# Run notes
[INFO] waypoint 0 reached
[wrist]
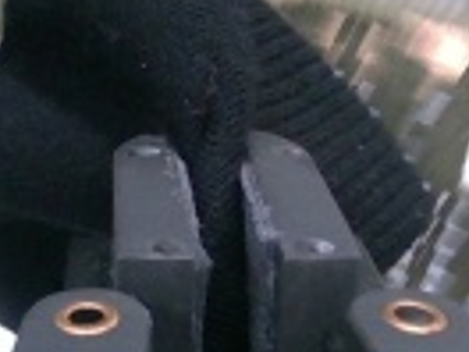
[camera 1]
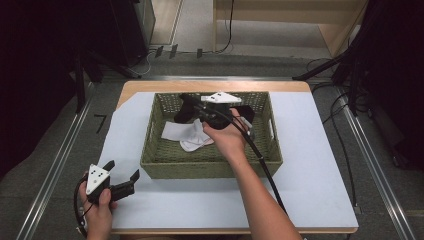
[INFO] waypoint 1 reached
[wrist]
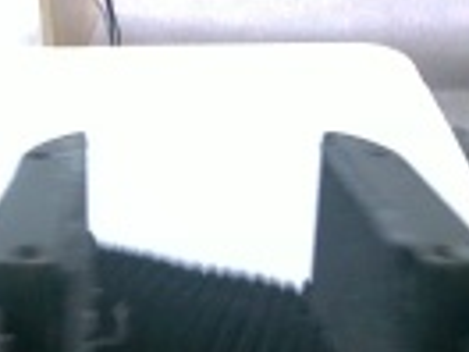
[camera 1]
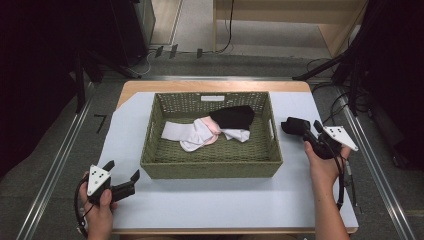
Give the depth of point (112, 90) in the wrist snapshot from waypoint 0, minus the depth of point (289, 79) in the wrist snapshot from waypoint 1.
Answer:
-0.232 m
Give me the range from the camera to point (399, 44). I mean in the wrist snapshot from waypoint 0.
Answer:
0.177 m
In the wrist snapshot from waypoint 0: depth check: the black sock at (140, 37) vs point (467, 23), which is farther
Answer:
point (467, 23)
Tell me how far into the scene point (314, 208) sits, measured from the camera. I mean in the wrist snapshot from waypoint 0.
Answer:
0.093 m
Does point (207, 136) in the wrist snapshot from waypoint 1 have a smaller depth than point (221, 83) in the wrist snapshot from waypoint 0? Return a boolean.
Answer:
false
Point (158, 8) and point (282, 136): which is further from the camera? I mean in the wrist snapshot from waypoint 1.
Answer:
point (158, 8)
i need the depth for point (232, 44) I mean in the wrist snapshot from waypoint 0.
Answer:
0.125 m
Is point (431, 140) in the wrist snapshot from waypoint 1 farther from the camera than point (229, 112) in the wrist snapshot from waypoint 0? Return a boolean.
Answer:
true
